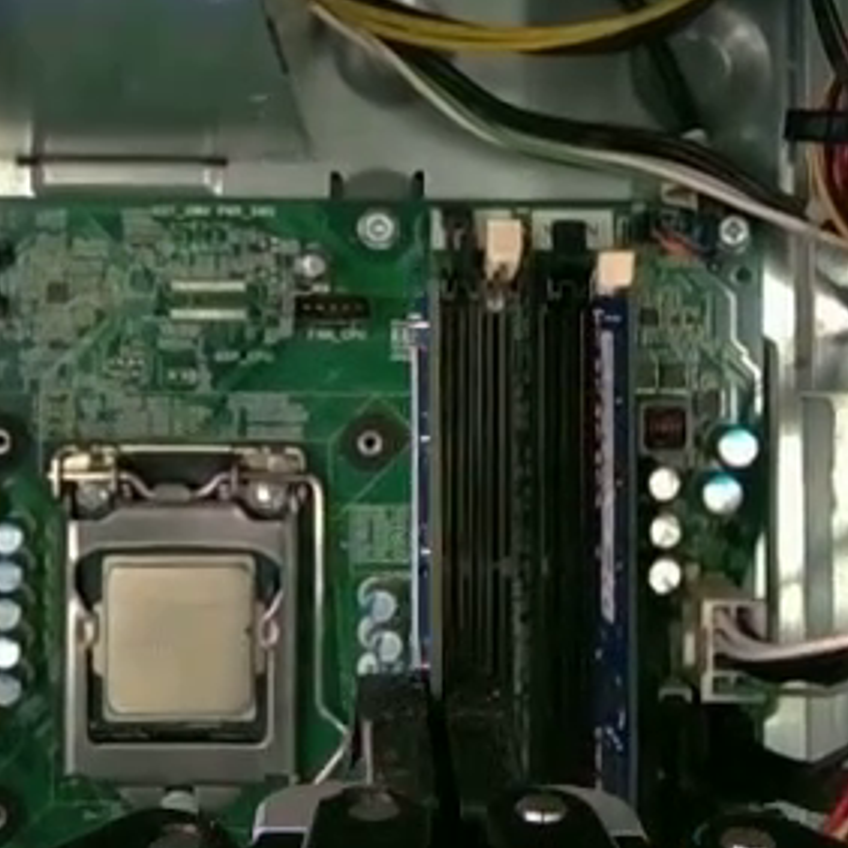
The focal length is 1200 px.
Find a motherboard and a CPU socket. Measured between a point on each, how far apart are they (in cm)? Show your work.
Motherboard: pixel (22, 521), depth ≈ 23.7 cm
CPU socket: pixel (181, 536), depth ≈ 23.4 cm
Difference across the image ≈ 3.2 cm
Depth difference = 23.7 - 23.4 = 0.3 cm
Straight-line distance = √(difference across the image² + depth difference²) = √(3.2² + 0.3²) = 3.2 cm
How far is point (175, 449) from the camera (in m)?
0.238
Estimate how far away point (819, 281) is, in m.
0.248
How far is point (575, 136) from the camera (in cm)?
24.3
